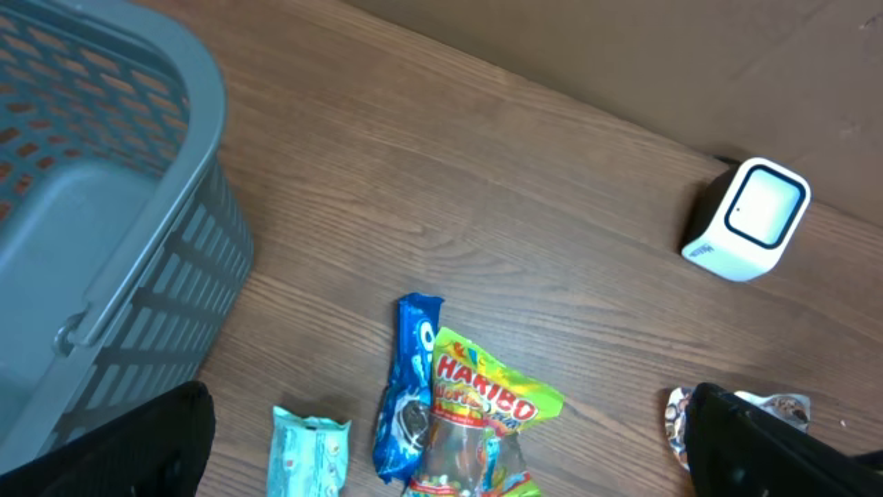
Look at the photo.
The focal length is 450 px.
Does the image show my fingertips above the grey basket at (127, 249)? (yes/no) No
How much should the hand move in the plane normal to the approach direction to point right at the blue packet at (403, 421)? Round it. 2 inches to the left, then 11 inches down
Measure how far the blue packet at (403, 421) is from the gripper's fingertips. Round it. 15 inches
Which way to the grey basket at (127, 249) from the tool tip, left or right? Left
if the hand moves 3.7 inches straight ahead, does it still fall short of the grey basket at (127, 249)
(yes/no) Yes
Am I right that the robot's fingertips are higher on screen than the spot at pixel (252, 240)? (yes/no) No
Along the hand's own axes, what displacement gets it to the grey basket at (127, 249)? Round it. 6 inches to the left, 1 inch down, 5 inches forward
